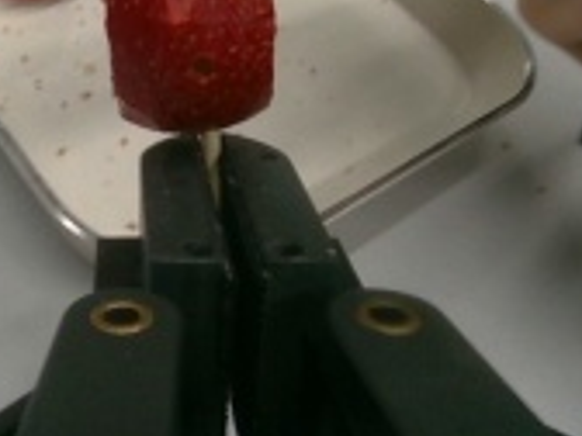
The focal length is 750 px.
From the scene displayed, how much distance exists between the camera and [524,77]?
0.21m

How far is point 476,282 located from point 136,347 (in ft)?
0.44

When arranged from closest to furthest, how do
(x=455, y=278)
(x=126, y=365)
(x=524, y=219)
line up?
(x=126, y=365) < (x=455, y=278) < (x=524, y=219)

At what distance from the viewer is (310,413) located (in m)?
0.08

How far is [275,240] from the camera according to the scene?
8.0 centimetres

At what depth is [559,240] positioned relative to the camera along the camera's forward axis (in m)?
0.21

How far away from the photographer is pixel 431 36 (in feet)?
0.76

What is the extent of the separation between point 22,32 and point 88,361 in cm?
13.1

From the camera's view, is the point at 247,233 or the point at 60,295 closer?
the point at 247,233

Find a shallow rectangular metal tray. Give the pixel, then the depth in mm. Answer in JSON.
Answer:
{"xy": [448, 15], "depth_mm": 230}

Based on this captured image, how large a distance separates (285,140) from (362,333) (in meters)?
0.12

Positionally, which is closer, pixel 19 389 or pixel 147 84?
pixel 147 84

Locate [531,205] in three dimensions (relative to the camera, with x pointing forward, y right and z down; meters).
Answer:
(0.211, 0.060, -0.004)

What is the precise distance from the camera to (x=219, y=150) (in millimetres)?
99

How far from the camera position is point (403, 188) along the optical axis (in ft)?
0.64

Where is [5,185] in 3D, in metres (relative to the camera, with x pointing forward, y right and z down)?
(0.150, -0.060, -0.007)

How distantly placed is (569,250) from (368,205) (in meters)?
0.05

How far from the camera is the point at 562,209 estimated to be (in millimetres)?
214
